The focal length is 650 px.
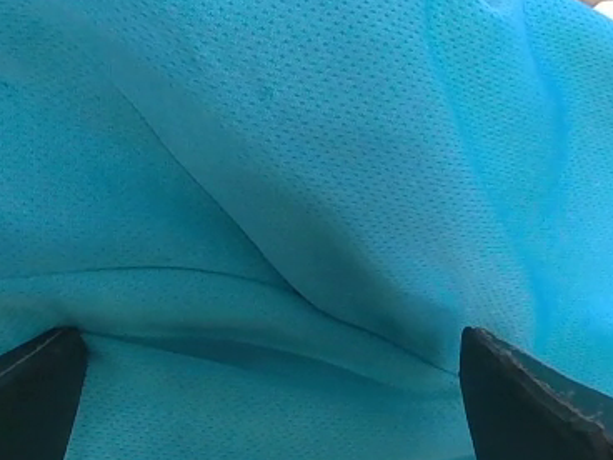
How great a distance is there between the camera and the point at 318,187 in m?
0.13

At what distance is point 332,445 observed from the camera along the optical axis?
15.9cm

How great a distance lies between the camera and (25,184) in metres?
0.13

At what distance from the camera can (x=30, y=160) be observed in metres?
0.13

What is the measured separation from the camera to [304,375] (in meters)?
0.16

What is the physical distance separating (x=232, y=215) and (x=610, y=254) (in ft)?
0.34

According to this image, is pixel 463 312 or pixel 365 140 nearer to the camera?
pixel 365 140

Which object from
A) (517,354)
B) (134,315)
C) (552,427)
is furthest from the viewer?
(134,315)

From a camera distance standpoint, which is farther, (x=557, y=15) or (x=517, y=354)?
(x=557, y=15)

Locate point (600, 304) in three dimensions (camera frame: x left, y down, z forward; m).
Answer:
(-0.082, 0.021, 0.180)

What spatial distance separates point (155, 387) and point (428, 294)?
66mm

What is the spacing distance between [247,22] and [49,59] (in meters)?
0.04

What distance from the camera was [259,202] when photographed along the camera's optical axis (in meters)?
0.13

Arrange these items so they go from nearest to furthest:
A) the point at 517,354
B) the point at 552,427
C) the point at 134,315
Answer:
the point at 552,427 < the point at 517,354 < the point at 134,315

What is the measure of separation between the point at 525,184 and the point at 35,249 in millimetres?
111

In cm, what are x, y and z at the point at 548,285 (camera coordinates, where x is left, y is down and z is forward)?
(-6.4, 1.5, 17.2)

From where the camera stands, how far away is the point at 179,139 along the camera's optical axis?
0.13m

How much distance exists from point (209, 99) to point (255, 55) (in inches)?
0.45

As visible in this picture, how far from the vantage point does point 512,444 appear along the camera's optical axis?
0.367ft

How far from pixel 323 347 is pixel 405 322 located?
0.02 m

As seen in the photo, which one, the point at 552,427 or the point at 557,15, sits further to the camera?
the point at 557,15

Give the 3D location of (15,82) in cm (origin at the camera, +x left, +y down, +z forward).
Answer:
(5.5, -2.8, 12.2)

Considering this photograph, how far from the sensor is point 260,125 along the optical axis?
4.80 inches
